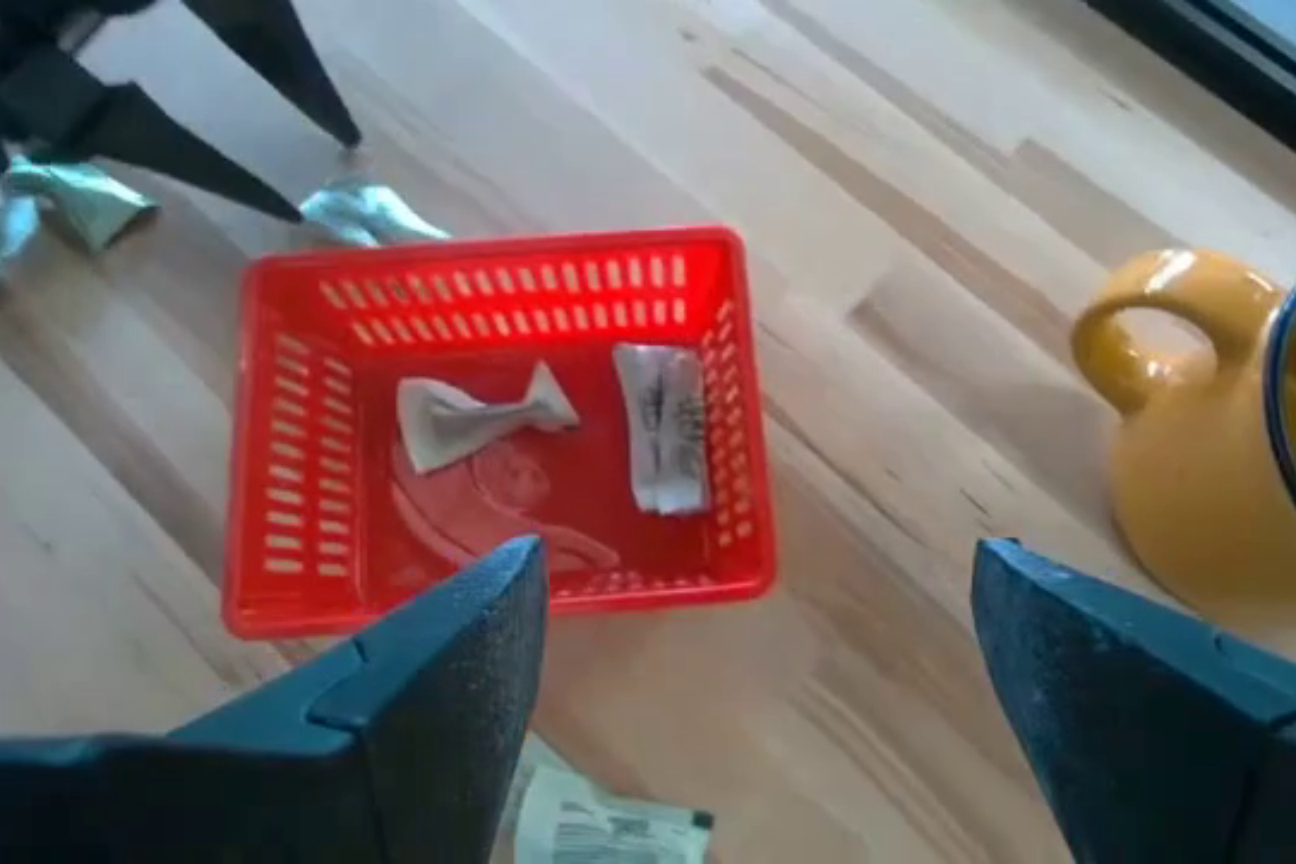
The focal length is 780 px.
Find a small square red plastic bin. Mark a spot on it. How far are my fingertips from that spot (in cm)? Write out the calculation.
Where the fingertips would meet: pixel (773, 567), depth ≈ 10.9 cm
Small square red plastic bin: pixel (356, 529), depth ≈ 26.8 cm
Forward = object depth − fingertip depth = 26.8 − 10.9 = 15.9 cm
Right of the fingertips ≈ -12.8 cm
Down from the fingertips ≈ 1.4 cm
Total distance = √(forward² + right² + down²) = √(15.9² + (-12.8)² + 1.4²) = 20.5 cm
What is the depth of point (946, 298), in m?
0.298
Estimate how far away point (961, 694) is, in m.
0.264
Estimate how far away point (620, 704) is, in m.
0.261
